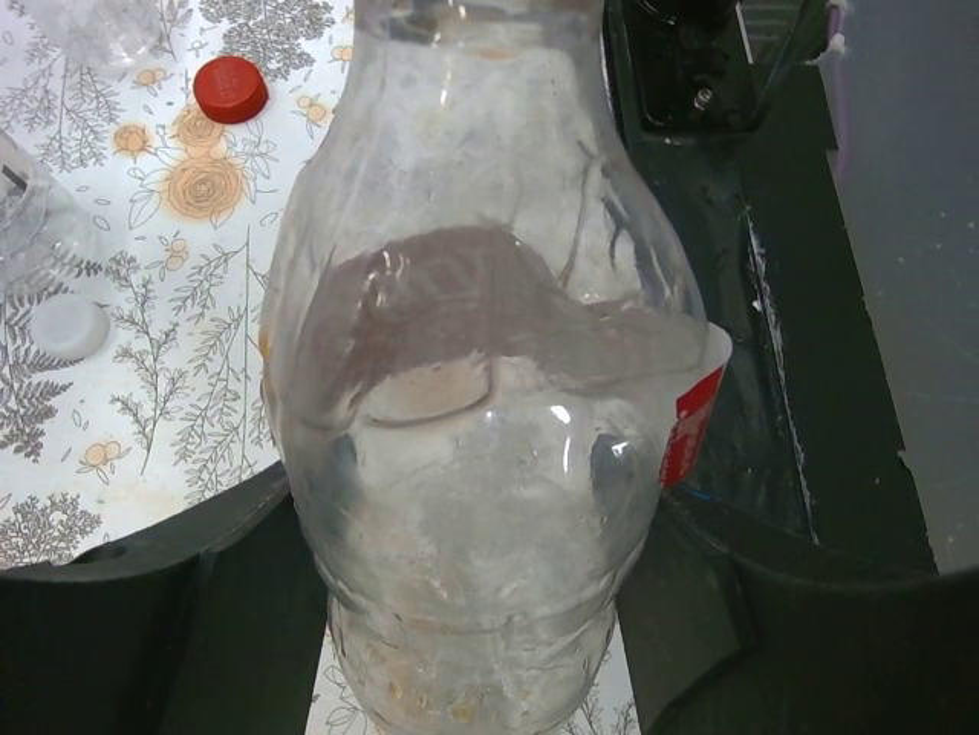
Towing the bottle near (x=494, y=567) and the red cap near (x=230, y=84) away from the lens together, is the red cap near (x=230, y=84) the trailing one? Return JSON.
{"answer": "no"}
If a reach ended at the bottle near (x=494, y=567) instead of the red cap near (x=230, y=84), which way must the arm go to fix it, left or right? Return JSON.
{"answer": "left"}
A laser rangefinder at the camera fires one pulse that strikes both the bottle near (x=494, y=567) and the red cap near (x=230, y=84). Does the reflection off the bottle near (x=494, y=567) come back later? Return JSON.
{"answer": "no"}
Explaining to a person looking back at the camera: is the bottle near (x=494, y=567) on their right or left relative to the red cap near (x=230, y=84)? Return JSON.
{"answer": "left"}
